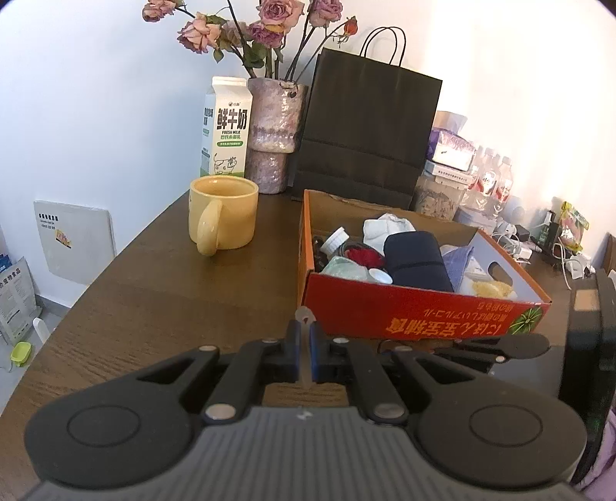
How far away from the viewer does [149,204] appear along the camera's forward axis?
734 mm

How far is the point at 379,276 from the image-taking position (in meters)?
0.315

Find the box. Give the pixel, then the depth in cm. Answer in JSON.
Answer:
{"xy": [424, 316], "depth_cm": 26.3}

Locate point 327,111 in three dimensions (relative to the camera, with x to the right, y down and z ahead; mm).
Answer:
(42, -286, 514)

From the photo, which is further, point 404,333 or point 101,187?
point 101,187

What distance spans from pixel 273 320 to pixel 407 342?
0.144 metres

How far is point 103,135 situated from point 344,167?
0.689 metres

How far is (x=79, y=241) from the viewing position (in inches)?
31.07

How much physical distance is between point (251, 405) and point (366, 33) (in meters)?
0.723

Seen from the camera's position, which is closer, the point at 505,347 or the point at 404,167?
the point at 505,347

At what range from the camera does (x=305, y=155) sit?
55.8 centimetres

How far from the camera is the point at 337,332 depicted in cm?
27.3

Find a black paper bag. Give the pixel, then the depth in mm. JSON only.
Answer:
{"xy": [370, 135], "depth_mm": 531}

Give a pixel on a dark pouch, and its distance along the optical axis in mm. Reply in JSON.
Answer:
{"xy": [416, 262], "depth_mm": 322}

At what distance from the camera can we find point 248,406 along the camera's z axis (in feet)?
0.202

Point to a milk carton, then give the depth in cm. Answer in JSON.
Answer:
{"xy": [227, 123], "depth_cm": 47.0}

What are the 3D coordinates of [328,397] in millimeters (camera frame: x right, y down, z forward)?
(19, 115, 214)

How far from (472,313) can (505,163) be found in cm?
59.6

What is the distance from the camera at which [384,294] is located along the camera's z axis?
246 millimetres

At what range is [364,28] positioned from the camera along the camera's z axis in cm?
49.7

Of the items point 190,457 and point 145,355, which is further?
point 145,355

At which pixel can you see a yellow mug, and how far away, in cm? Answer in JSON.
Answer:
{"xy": [223, 220], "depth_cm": 35.1}

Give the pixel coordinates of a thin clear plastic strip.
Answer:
(305, 318)
